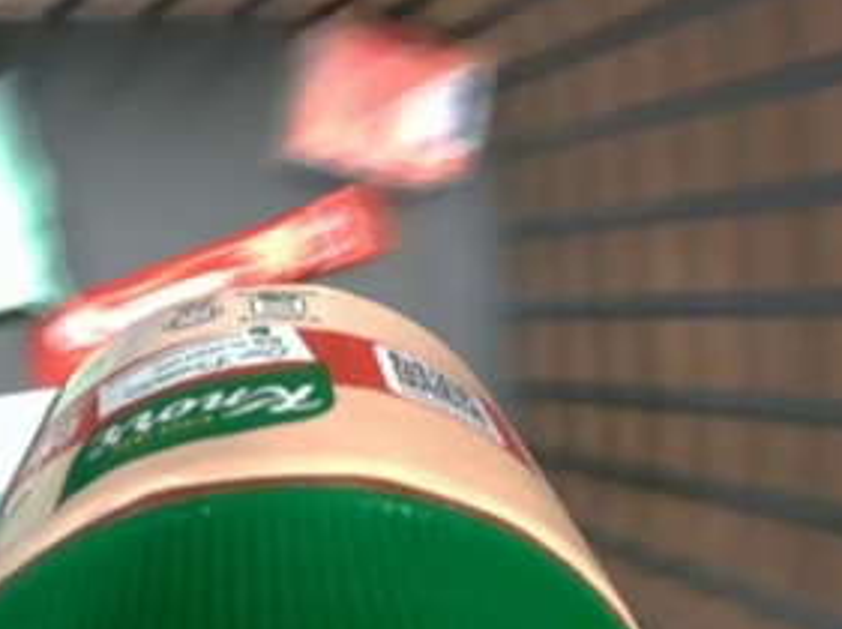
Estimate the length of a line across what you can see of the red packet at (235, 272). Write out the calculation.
Actual size ~ 15.6 cm
Opposite edges: (30, 355), (388, 211)
Size in the image = sqrt((388 - 30)**2 + (355 - 211)**2) = 386 px
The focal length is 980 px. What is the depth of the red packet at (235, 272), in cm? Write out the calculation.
Depth = focal length * actual size / size in the image = 980 * 15.6 / 386 = 39.6 cm
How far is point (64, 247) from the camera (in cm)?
36.3
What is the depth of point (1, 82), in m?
0.352
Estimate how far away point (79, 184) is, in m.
0.364
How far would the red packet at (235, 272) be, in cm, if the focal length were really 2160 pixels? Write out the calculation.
Depth = focal length * actual size / size in the image = 2160 * 15.6 / 386 = 87.3 cm
